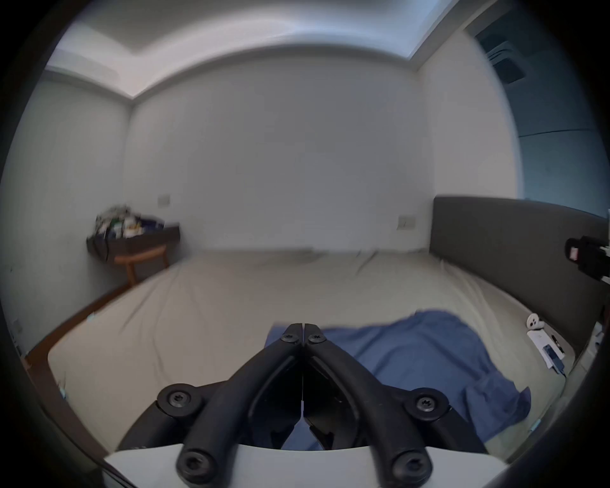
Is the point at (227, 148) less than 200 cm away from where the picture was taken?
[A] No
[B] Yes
B
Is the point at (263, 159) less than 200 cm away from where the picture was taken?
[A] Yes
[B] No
A
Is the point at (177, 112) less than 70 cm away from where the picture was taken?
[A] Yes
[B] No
B
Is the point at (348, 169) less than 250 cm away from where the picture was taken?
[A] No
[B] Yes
B
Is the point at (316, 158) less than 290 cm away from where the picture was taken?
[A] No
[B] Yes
B
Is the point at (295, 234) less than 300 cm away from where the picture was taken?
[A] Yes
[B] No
A
